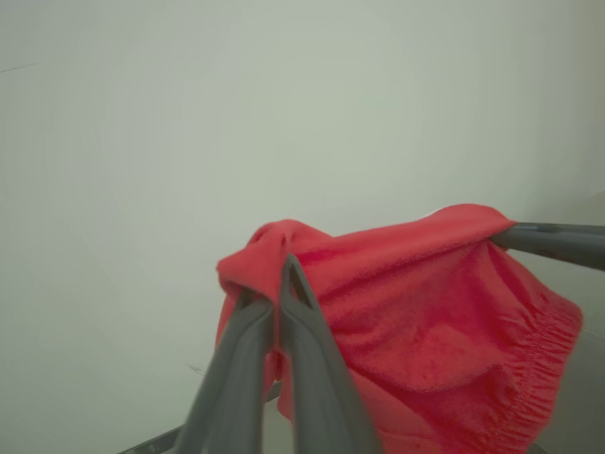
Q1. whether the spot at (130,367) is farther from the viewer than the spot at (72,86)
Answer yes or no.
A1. Yes

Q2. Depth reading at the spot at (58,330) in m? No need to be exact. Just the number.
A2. 0.56

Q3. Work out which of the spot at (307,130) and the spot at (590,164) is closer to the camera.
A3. spot at (307,130)

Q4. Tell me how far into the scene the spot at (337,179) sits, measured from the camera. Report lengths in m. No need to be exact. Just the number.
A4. 0.76

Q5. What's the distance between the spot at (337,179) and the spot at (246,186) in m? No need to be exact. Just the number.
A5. 0.23

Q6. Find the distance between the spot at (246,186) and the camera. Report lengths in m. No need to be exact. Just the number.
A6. 0.67

